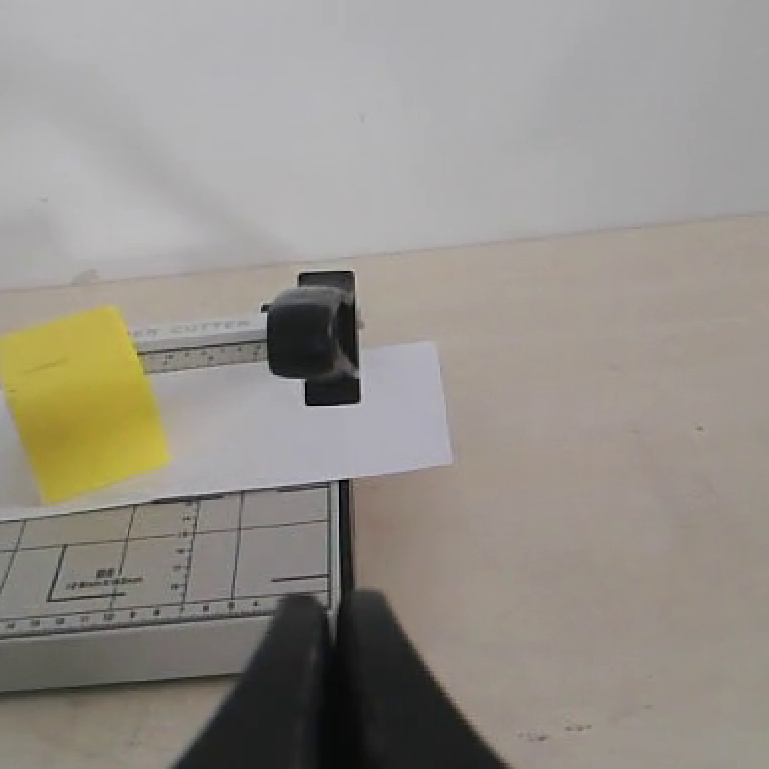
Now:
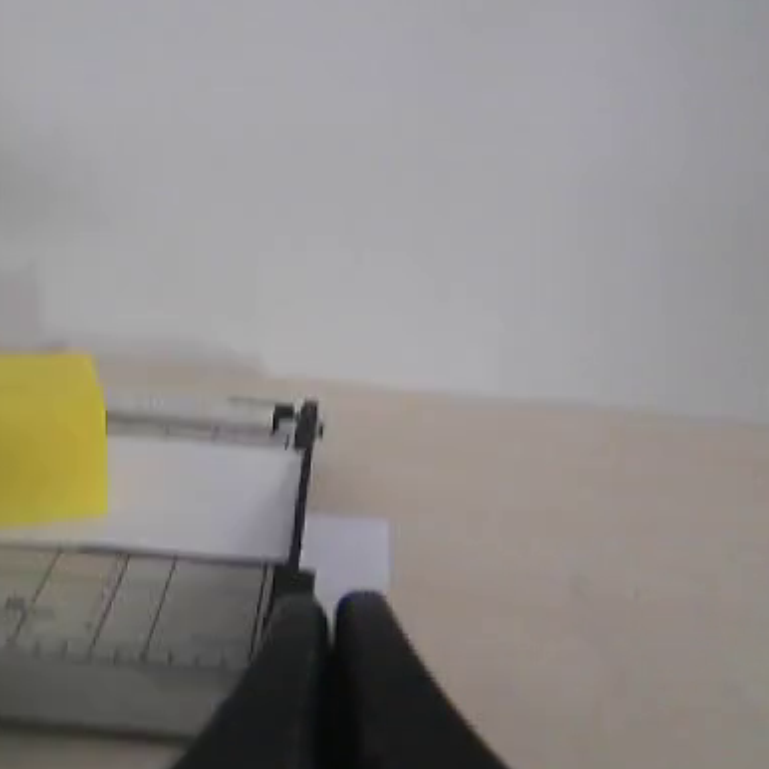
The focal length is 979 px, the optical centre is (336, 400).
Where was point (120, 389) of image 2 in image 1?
[157, 318]
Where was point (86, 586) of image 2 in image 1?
[165, 544]
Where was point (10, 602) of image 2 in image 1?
[100, 573]
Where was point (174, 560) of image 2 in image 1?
[242, 496]
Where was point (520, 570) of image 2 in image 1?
[584, 427]
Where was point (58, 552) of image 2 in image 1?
[134, 508]
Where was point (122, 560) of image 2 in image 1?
[194, 505]
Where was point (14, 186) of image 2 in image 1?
[4, 128]
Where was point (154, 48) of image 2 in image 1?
out of view
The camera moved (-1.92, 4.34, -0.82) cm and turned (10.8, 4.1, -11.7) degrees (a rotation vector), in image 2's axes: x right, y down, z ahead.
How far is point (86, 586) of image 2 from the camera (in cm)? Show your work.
Same point in image 1: (165, 544)
Lens distortion: small
Without the rotation = (165, 544) rotated by (-10.8, -4.1, 11.7) degrees = (36, 695)
Disparity in y = 695 - 586 = 109 px
Pixels from centre = 695 - 400 = 295 px
Depth = (focal length * move down - pixels from centre * move ahead) / disparity = (979 * 4.34 - 295 * (-0.82)) / 109 = (4248.86 - (-241.9)) / 109 = 4490.76 / 109 = 41.2 cm
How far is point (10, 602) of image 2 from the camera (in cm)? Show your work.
Same point in image 1: (100, 573)
Lens distortion: small
Without the rotation = (100, 573) rotated by (-10.8, -4.1, 11.7) degrees = (-41, 713)
Disparity in y = 713 - 602 = 111 px
Pixels from centre = 713 - 400 = 313 px
Depth = (focal length * move down - pixels from centre * move ahead) / disparity = (979 * 4.34 - 313 * (-0.82)) / 111 = (4248.86 - (-256.66)) / 111 = 4505.52 / 111 = 40.6 cm
